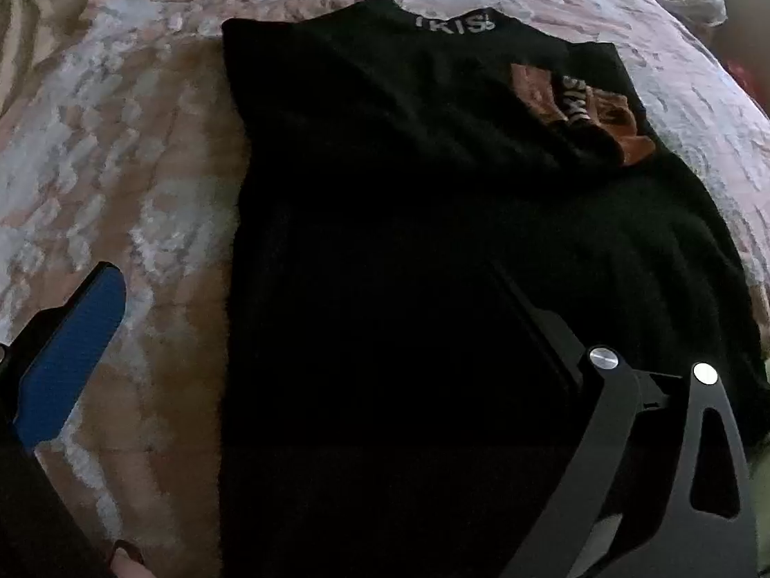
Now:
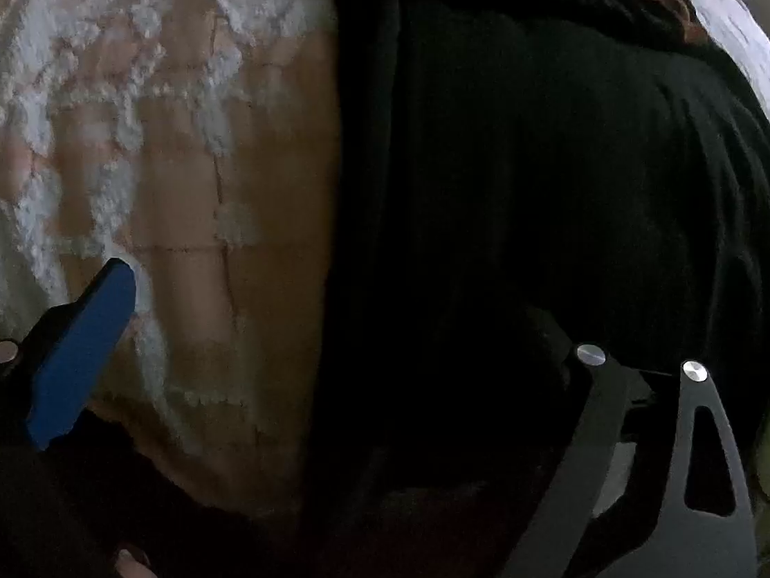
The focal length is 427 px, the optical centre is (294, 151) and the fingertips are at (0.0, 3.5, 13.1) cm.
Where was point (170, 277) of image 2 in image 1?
[113, 468]
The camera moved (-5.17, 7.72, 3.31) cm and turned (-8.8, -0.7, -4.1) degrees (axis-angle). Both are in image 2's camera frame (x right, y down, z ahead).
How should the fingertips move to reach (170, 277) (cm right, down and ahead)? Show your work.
Match in image 1: (113, 468)
Lens distortion: too large to triangulate
Depth by eye ≈ 13.8 cm
Right of the camera ≈ -4.3 cm
Down from the camera ≈ 4.3 cm
Offset = (right, down, depth) − fingertips = (-4.3, 4.3, 13.8) − (0.0, 3.5, 13.1) = (-4.3, 0.8, 0.7) cm
Between the fingers? maybe
